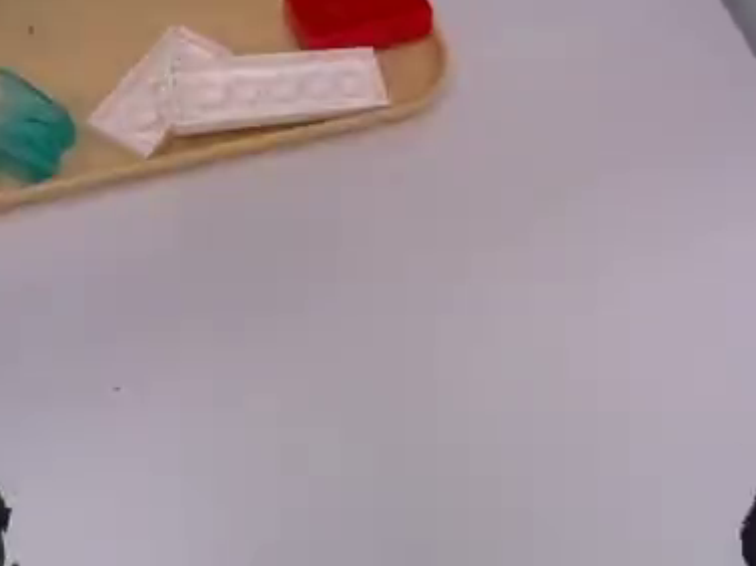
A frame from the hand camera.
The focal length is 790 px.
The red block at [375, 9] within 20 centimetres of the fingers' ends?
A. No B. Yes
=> A.
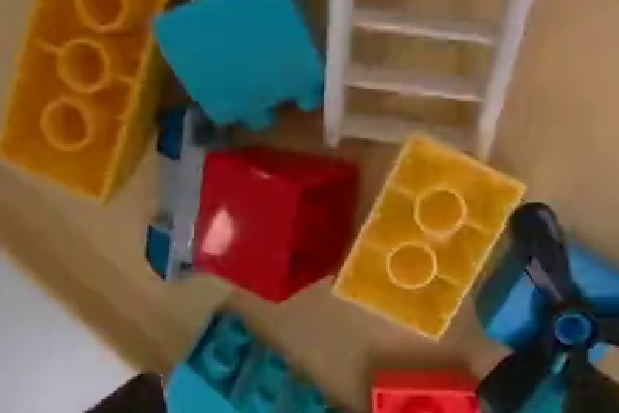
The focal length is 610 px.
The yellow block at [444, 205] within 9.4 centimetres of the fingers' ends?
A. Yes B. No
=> A.
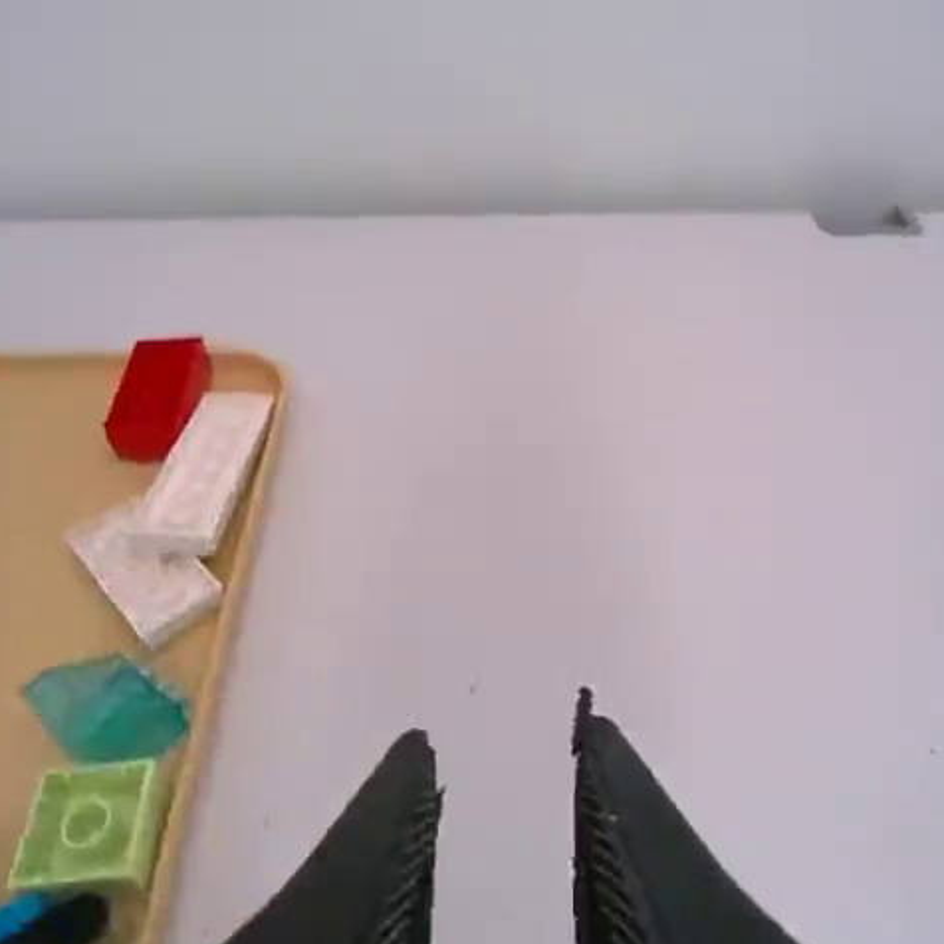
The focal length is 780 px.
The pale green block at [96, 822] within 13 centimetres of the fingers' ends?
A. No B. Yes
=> A.
